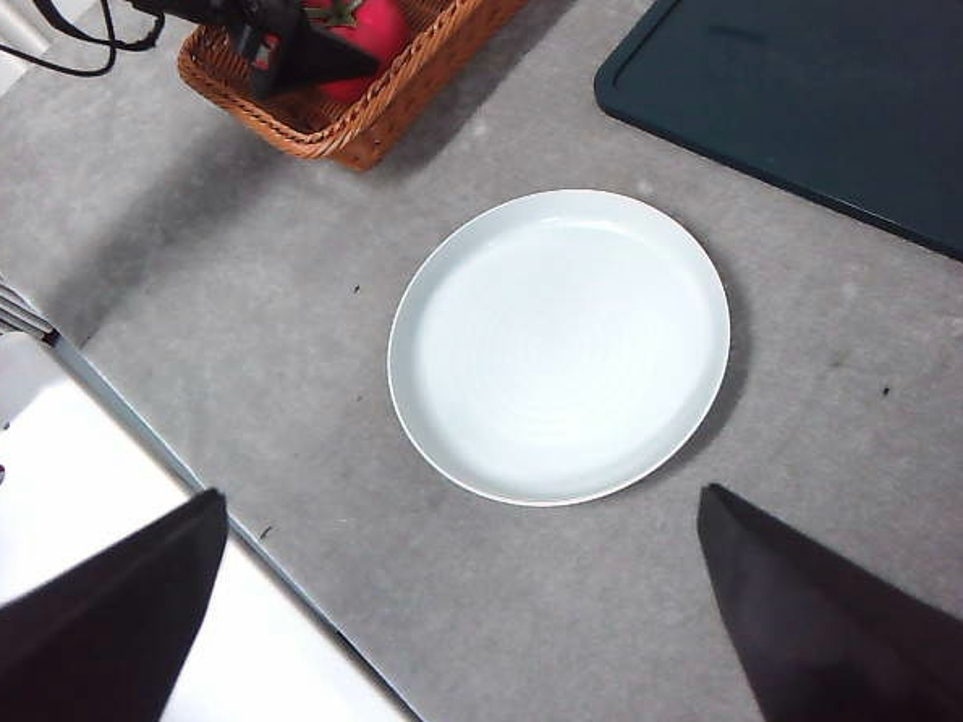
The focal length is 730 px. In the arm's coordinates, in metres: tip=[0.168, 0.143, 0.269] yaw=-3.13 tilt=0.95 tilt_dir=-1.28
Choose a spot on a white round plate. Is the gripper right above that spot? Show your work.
White round plate: pixel (559, 344)
Spot straight below the gripper: (659, 668)
Offset right in the image ≈ -0.032 m
Offset up in the image ≈ 0.162 m
Image right, in the arm's axes = (cos(yaw), sin(yaw)) = (cos(-3.13), sin(-3.13)) = (-1.000, -0.012)
Image up, in the arm's axes = (-sin(yaw), cos(yaw)) = (0.012, -1.000)
Move = offset right × image right + offset up × image up = -0.032 × (-1.000, -0.012) + 0.162 × (0.012, -1.000) = (0.034, -0.162) m
Target = tip + move = (0.168, 0.143) + (0.034, -0.162) = (0.202, -0.019) m
Distance to move = √(0.034² + (-0.162)²) = 0.166 m
Lined up (within 0.02 m)? 0.166 ≥ 0.02, so no
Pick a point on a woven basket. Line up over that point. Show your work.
Woven basket: pixel (452, 21)
Spot straight below the gripper: (659, 668)
Offset right in the image ≈ -0.070 m
Offset up in the image ≈ 0.360 m
Image right, in the arm's axes = (cos(yaw), sin(yaw)) = (cos(-3.13), sin(-3.13)) = (-1.000, -0.012)
Image up, in the arm's axes = (-sin(yaw), cos(yaw)) = (0.012, -1.000)
Move = offset right × image right + offset up × image up = -0.070 × (-1.000, -0.012) + 0.360 × (0.012, -1.000) = (0.074, -0.359) m
Target = tip + move = (0.168, 0.143) + (0.074, -0.359) = (0.242, -0.216) m
Distance to move = √(0.074² + (-0.359)²) = 0.367 m
Already lined up (within 0.02 m)? 0.367 ≥ 0.02, so no
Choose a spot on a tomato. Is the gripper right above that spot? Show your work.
Tomato: pixel (350, 4)
Spot straight below the gripper: (659, 668)
Offset right in the image ≈ -0.132 m
Offset up in the image ≈ 0.380 m
Image right, in the arm's axes = (cos(yaw), sin(yaw)) = (cos(-3.13), sin(-3.13)) = (-1.000, -0.012)
Image up, in the arm's axes = (-sin(yaw), cos(yaw)) = (0.012, -1.000)
Move = offset right × image right + offset up × image up = -0.132 × (-1.000, -0.012) + 0.380 × (0.012, -1.000) = (0.137, -0.378) m
Target = tip + move = (0.168, 0.143) + (0.137, -0.378) = (0.305, -0.235) m
Distance to move = √(0.137² + (-0.378)²) = 0.402 m
Lined up (within 0.02 m)? 0.402 ≥ 0.02, so no
